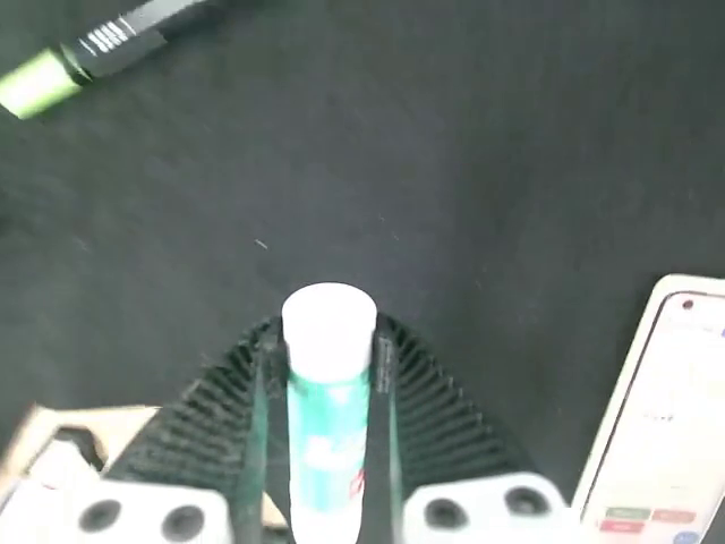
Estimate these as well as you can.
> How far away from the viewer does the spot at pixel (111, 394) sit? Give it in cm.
23 cm
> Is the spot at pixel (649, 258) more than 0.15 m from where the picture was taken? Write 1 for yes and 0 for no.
1
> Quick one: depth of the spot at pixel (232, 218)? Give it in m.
0.20 m
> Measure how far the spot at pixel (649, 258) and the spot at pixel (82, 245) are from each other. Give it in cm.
23 cm
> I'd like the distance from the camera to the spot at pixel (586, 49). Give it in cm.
19 cm
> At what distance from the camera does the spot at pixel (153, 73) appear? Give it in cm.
18 cm
